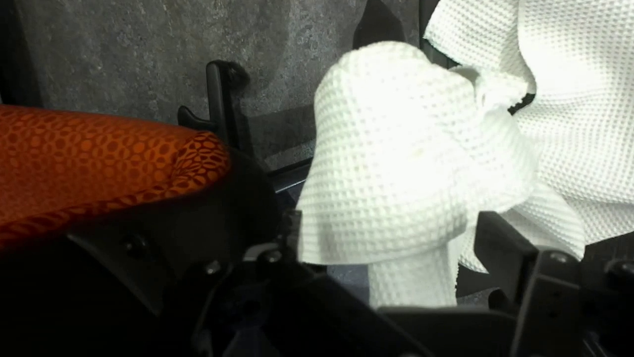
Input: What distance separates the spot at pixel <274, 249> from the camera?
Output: around 12cm
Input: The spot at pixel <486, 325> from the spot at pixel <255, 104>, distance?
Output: around 83cm
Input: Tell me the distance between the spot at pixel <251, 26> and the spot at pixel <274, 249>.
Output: around 79cm
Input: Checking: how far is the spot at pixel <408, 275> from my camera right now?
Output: around 18cm
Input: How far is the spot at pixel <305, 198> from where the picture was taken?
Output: around 20cm
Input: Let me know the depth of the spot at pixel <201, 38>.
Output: around 84cm
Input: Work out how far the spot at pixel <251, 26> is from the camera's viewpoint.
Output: around 81cm
